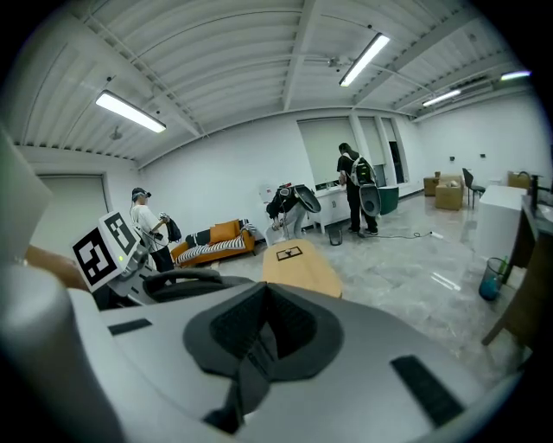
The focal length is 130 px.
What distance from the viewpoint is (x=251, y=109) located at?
2149 mm

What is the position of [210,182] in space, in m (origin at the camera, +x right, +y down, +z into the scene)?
(-1.273, -0.829, 2.523)

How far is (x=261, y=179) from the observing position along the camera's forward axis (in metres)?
2.575

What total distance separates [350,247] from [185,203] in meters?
3.238

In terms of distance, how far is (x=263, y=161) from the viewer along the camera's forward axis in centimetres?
251.7

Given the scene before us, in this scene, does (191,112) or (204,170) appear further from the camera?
(204,170)

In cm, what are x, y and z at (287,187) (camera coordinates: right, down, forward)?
(21.8, -47.2, 174.1)

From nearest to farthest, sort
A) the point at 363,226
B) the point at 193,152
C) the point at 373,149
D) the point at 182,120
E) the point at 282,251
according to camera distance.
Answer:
1. the point at 282,251
2. the point at 182,120
3. the point at 363,226
4. the point at 193,152
5. the point at 373,149

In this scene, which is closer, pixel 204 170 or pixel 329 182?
pixel 204 170

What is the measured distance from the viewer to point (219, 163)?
8.097 ft

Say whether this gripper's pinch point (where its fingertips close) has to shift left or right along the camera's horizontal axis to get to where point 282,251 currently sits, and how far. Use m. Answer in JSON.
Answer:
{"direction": "right", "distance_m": 0.110}

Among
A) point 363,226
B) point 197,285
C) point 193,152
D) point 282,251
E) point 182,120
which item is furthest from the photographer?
point 193,152

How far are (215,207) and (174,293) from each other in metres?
2.718

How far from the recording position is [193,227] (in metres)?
2.672

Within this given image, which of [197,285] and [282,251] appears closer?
[197,285]

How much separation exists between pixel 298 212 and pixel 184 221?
2479 millimetres

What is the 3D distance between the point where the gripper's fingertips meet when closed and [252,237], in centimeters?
242.9

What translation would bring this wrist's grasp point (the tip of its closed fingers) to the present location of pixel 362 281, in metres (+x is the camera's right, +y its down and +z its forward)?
(0.890, 0.527, 0.943)

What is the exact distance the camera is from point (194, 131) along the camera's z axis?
2.009 m

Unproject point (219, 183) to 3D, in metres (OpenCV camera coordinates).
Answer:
(-1.083, -0.786, 2.543)

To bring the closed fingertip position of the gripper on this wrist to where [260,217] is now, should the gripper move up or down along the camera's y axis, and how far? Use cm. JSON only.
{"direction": "up", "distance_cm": 14.1}

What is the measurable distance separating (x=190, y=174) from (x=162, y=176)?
77.8 centimetres

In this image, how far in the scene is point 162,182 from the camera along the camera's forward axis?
95.35 inches

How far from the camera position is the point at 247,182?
2.571m

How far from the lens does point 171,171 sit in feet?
7.887

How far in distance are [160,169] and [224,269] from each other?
270.9 centimetres

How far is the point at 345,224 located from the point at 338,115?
2.683 metres
